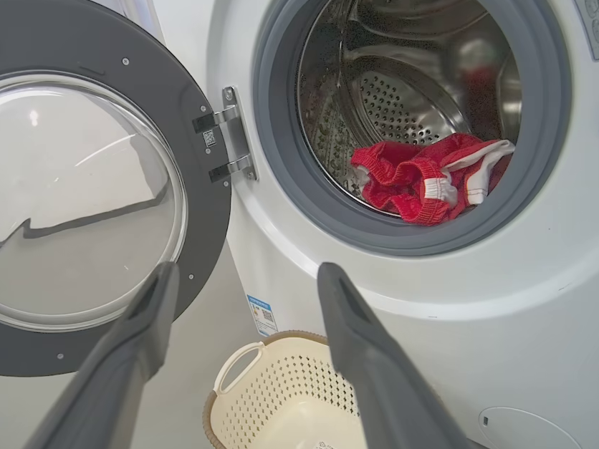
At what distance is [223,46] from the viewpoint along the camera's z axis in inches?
16.84

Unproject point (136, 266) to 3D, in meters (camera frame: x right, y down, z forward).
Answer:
(-0.207, 0.054, 0.423)

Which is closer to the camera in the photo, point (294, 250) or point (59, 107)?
point (59, 107)

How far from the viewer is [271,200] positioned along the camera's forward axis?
1.703 ft

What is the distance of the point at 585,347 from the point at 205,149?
1.424 feet

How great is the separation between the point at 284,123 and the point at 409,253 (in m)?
0.225

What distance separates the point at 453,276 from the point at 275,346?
28.5 centimetres

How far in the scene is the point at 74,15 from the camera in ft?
1.034

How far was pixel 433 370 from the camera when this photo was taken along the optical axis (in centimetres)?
47.0

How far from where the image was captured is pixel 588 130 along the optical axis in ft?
0.920

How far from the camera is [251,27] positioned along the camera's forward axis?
1.290 ft

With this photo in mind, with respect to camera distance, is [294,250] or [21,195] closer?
[21,195]

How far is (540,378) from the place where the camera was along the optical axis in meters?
0.386

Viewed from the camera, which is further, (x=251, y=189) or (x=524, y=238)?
(x=251, y=189)

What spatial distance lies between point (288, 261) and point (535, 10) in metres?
0.388

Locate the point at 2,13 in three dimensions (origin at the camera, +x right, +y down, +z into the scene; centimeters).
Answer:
(-27.7, -20.1, 27.6)

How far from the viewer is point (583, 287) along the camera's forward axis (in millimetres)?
321
